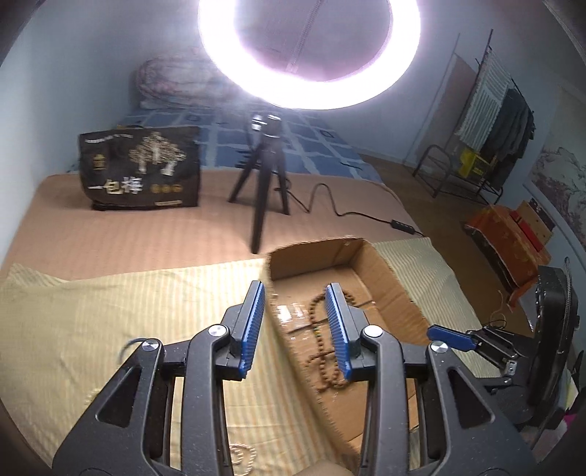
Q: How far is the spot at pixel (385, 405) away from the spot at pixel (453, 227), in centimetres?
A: 172.3 cm.
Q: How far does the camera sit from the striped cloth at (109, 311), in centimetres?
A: 20.0 cm.
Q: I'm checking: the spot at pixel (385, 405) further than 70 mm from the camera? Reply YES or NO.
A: NO.
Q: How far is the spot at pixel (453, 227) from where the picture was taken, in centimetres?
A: 133.9 cm.
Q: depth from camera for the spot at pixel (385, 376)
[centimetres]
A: 5.3 cm.
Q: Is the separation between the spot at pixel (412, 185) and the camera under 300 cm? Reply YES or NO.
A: YES.
